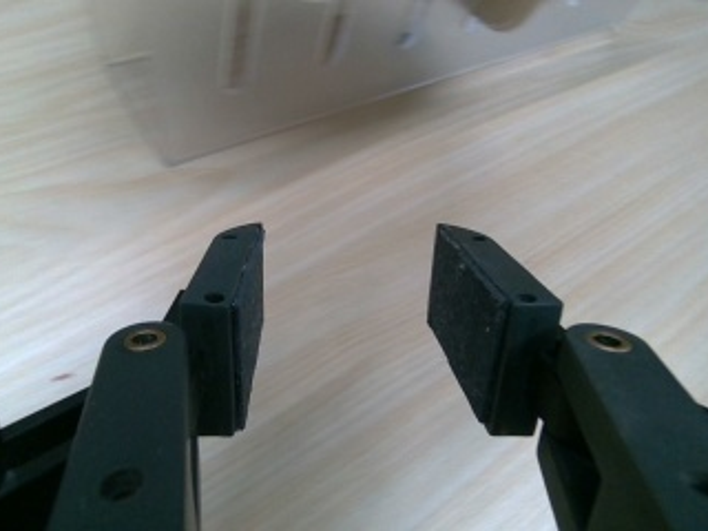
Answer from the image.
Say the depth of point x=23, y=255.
Around 0.143 m.
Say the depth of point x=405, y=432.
Around 0.143 m.
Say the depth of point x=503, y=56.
Around 0.257 m.
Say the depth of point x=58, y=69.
Around 0.189 m.
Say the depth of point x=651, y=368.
Around 0.069 m.
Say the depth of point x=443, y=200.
Around 0.199 m.
